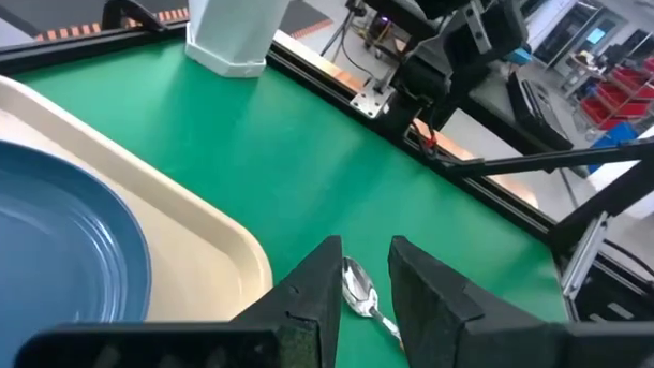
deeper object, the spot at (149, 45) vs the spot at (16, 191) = spot at (149, 45)
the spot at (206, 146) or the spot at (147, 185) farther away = spot at (206, 146)
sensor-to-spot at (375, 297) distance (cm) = 35.3
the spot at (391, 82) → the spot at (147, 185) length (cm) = 41.4
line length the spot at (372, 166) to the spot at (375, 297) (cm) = 25.0
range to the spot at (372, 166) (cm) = 55.7
